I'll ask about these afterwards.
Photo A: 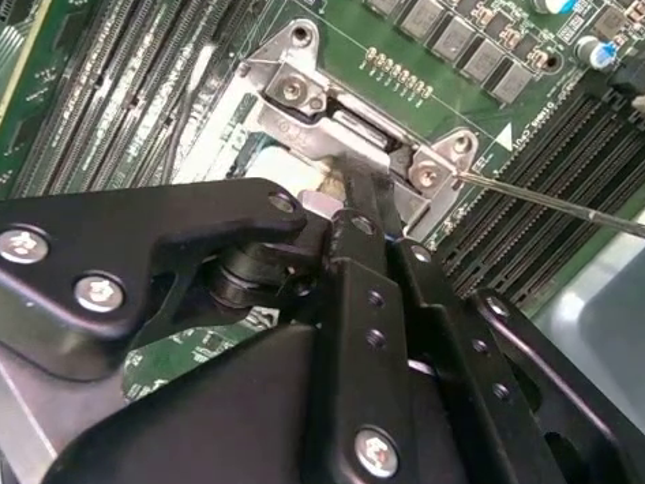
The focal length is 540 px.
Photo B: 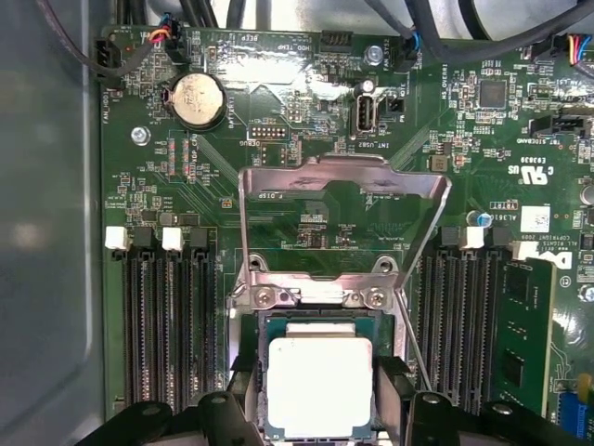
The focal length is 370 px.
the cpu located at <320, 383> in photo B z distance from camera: 14.6 centimeters
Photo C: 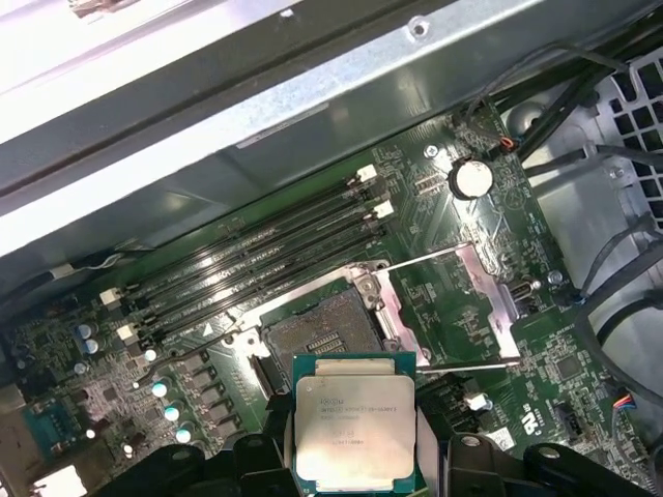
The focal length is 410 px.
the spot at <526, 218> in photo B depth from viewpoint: 16.1 centimeters
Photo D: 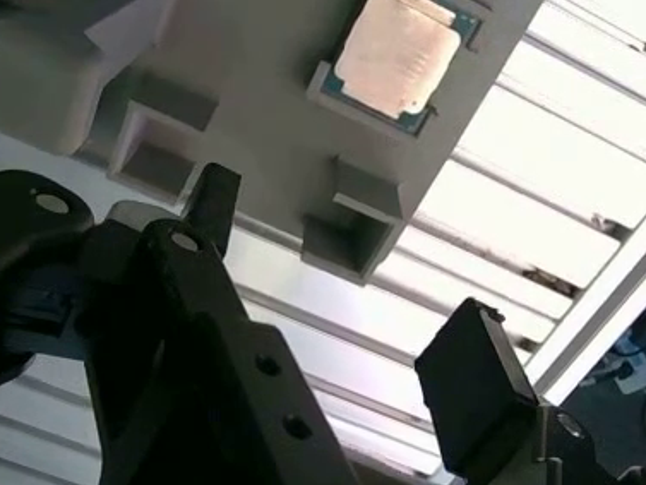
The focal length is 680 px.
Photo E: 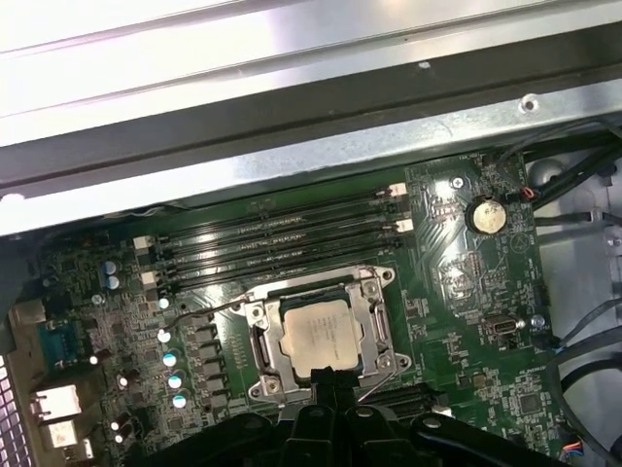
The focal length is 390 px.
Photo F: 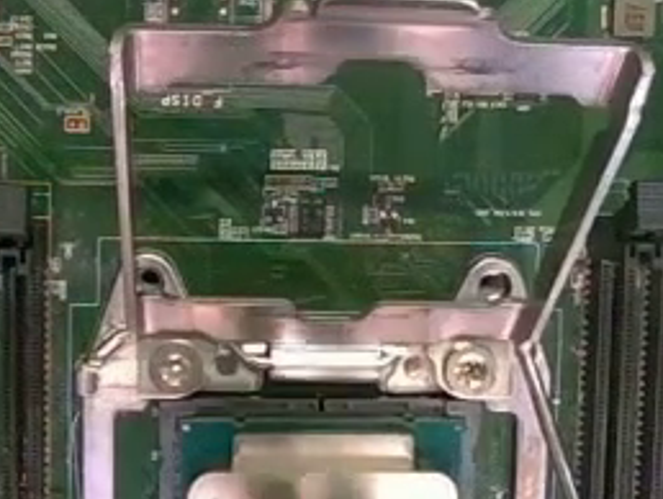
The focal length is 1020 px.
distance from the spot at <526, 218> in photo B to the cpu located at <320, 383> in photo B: 11.4 centimeters
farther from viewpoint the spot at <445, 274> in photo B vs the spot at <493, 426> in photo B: the spot at <445, 274> in photo B
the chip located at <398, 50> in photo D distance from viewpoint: 28.9 centimeters
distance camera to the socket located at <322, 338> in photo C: 23.1 centimeters
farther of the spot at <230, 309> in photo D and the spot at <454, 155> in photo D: the spot at <454, 155> in photo D
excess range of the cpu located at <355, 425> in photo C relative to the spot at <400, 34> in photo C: 6.3 centimeters
